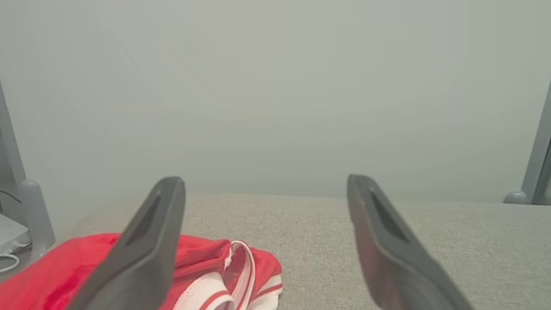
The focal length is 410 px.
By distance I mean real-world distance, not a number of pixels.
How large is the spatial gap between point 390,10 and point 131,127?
0.501 meters

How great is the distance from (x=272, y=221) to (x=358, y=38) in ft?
1.235

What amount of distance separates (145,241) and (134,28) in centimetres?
68.5

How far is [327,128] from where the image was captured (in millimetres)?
742

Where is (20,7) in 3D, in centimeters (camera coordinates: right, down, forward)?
(-43.1, -25.0, 68.0)

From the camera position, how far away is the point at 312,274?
35.5 cm

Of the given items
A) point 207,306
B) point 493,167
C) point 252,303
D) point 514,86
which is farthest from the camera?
point 493,167

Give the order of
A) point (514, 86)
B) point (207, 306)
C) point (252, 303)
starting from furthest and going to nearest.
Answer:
1. point (514, 86)
2. point (252, 303)
3. point (207, 306)

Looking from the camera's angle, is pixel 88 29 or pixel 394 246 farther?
pixel 88 29

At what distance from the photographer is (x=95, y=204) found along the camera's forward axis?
837 mm

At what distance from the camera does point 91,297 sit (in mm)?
69

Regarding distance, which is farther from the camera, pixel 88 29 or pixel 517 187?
pixel 517 187

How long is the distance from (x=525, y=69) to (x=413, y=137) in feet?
0.693

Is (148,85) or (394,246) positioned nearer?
(394,246)

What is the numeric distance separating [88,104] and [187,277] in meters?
0.604

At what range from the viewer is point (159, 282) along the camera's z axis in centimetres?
8.0

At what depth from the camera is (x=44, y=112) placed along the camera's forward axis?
2.493ft

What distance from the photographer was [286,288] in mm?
339

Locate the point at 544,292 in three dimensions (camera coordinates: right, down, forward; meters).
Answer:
(0.219, 0.112, 0.327)

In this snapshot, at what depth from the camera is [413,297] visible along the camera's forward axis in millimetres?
70

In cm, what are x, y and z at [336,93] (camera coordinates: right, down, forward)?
(10.6, -10.6, 71.5)

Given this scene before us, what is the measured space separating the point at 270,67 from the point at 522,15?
412mm

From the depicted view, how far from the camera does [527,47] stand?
2.176 ft
